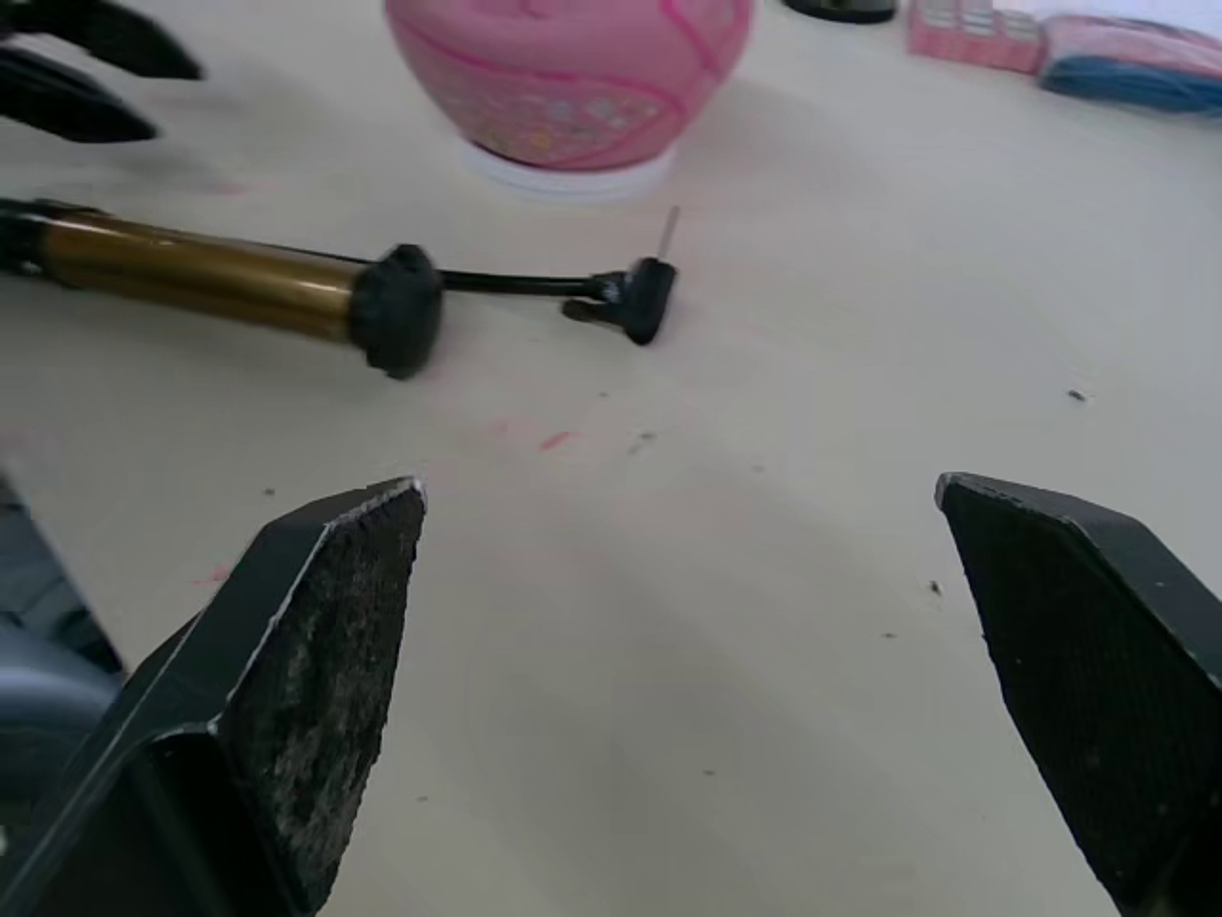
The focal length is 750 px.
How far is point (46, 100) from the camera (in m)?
0.30
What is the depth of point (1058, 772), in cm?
7.6
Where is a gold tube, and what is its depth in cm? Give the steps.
Pixel: (226, 277)
Edges: (192, 307), (206, 238)
Apparent size = √((206 − 192)² + (307 − 238)²) = 70 px
True size ≈ 2.5 cm
Depth = focal length × true size / apparent size = 750 × 2.5 / 70 = 26.8 cm
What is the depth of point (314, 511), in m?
0.08
